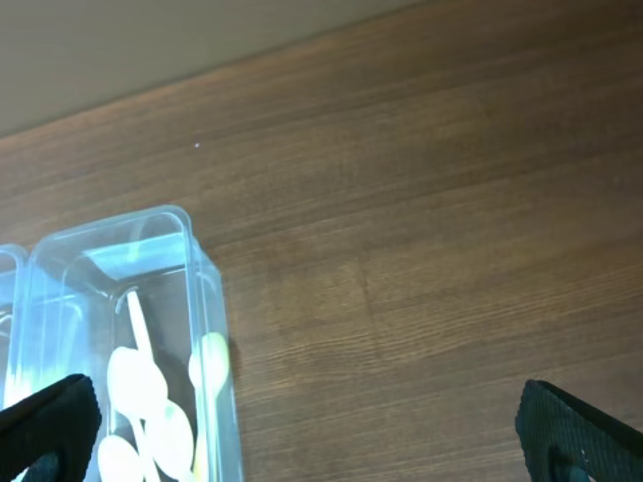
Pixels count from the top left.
As for point x=99, y=147 and point x=107, y=351, the farther away is point x=99, y=147.
In this photo, of point x=47, y=437 and point x=498, y=34, the more distant one is point x=498, y=34.
The estimated distance from point x=498, y=34 to point x=40, y=164 is 54.5 centimeters.
The 3D distance between point x=423, y=204 and point x=107, y=351 comes to 32.5 centimeters.
The camera sees point x=423, y=204 at a depth of 41.5 centimeters.
Of point x=40, y=164 and point x=137, y=339, the shallower in depth is point x=137, y=339.
In the real scene, point x=99, y=147 and point x=137, y=339 are separated by 24.1 centimeters, point to point.
